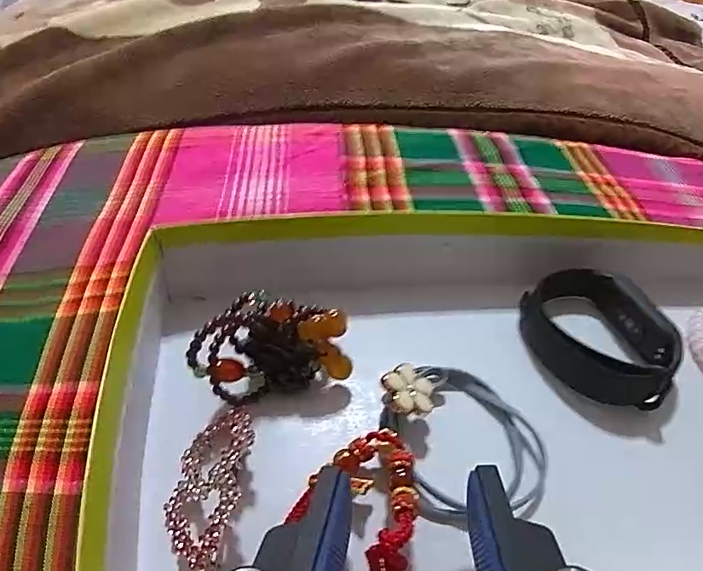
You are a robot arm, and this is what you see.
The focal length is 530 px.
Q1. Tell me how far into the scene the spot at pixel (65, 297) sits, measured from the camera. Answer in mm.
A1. 198 mm.

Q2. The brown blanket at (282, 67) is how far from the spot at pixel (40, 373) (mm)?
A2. 511 mm.

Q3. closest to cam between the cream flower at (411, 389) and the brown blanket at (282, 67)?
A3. The cream flower.

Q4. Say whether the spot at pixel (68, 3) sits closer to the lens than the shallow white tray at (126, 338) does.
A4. No.

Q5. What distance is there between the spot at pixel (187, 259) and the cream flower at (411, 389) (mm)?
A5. 94 mm.

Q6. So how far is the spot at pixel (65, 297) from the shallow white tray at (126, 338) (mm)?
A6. 74 mm.

